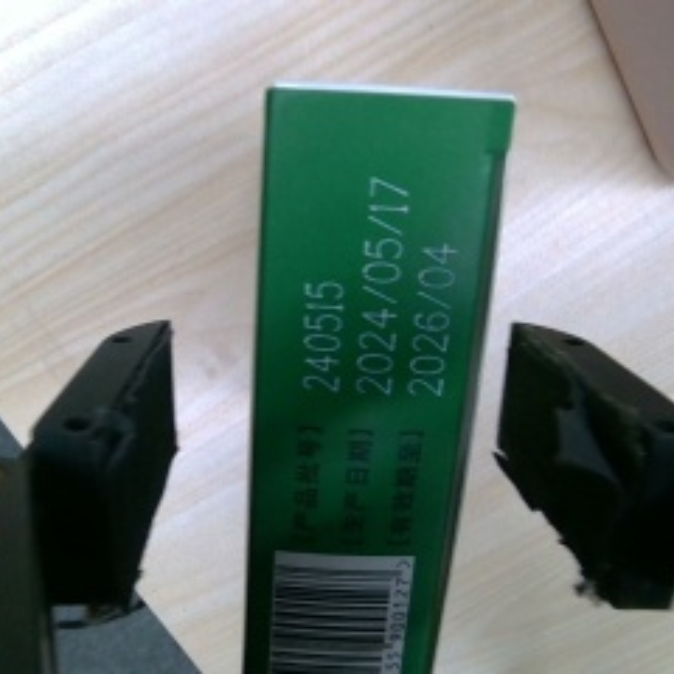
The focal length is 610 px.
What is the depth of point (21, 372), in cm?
22.3
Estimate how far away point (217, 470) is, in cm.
23.5
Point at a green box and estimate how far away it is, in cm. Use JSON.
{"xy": [383, 155], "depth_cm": 6.9}
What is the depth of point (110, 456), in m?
0.073
